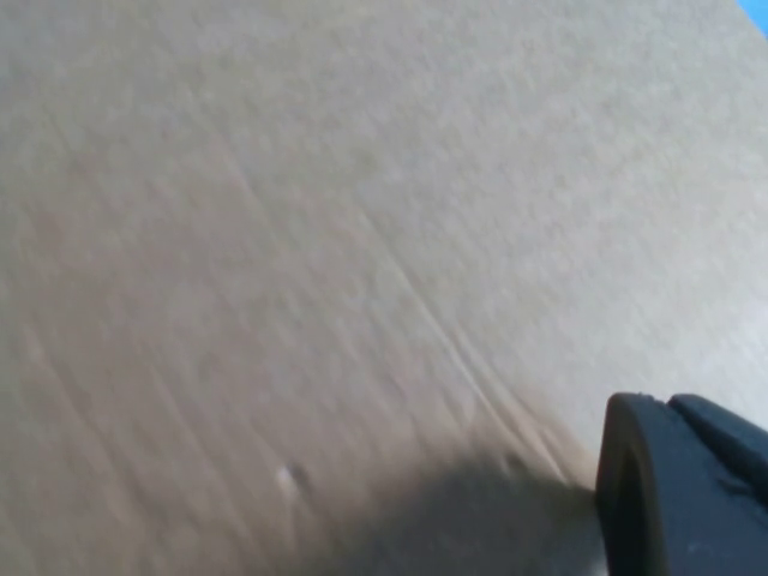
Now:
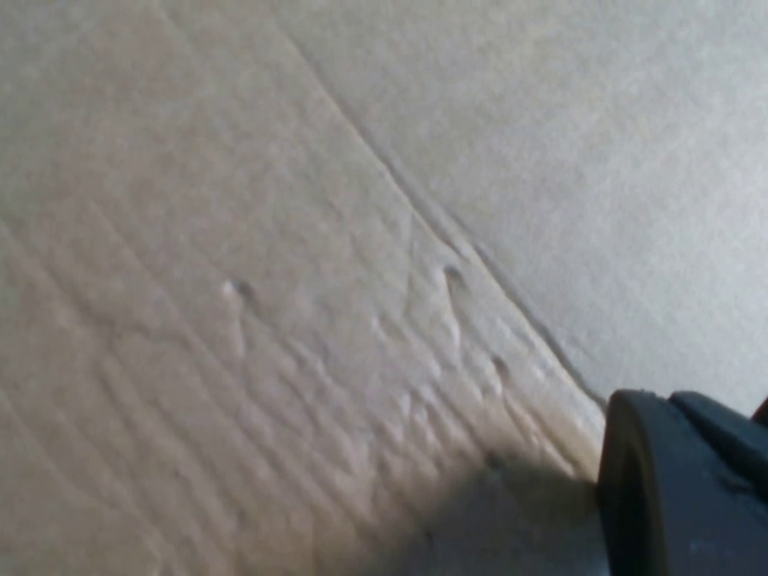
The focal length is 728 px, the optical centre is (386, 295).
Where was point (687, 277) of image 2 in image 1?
out of view
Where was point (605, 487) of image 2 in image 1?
on the gripper
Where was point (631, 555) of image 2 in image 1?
on the gripper
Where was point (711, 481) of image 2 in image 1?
on the gripper
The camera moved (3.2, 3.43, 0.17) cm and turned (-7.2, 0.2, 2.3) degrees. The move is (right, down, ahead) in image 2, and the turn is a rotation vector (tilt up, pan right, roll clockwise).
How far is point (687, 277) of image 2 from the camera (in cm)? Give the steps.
Match in image 1: out of view, so can't triangulate
Depth ≈ 14.6 cm
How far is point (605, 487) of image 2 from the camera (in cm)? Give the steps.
Match in image 1: it moves with the camera, so can't triangulate
Depth ≈ 11.5 cm
